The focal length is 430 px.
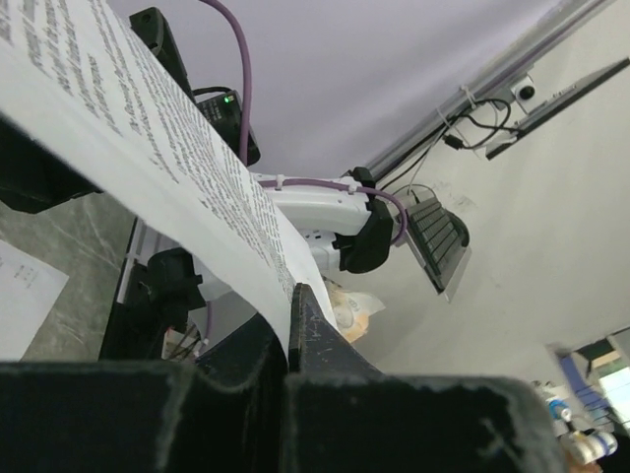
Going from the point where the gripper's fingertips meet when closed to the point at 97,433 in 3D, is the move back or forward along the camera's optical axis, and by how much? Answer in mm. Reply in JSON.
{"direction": "back", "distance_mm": 118}

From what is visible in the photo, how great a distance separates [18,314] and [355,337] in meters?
0.692

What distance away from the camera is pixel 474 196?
1.225 meters

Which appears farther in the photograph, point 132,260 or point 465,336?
point 465,336

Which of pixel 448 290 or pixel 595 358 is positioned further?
pixel 595 358

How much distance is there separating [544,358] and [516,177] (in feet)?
5.012

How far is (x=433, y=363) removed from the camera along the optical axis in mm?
2144

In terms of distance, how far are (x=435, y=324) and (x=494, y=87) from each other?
1.283 metres

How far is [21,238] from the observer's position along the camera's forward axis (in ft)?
1.886

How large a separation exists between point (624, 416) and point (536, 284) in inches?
41.93

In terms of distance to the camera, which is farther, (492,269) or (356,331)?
(492,269)

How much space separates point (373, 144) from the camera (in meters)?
0.810

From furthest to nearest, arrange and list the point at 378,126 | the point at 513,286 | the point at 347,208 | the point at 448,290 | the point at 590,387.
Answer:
1. the point at 590,387
2. the point at 513,286
3. the point at 378,126
4. the point at 448,290
5. the point at 347,208

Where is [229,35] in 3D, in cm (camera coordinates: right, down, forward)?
(-12.8, -30.1, 63.6)

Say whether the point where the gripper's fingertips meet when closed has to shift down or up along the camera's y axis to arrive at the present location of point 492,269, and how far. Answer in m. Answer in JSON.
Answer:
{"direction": "down", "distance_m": 0.103}

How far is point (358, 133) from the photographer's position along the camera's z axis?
0.788 metres

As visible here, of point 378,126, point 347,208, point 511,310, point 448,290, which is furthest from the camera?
point 511,310

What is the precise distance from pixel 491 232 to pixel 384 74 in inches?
33.45

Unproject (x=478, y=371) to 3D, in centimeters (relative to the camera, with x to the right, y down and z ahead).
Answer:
(89.7, 73.5, 231.5)

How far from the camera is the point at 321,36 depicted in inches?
25.68

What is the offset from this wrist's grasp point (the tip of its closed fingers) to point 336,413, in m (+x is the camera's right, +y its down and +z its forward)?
(0.009, -0.005, -0.117)

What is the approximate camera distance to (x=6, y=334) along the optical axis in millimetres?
492

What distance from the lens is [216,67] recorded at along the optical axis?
2.188 feet

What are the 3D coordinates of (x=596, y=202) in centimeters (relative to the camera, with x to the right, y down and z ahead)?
(90.1, -10.9, 135.6)

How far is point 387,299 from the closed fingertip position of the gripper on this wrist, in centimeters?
148.4

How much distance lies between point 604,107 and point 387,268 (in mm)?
749

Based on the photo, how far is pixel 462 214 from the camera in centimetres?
127.8
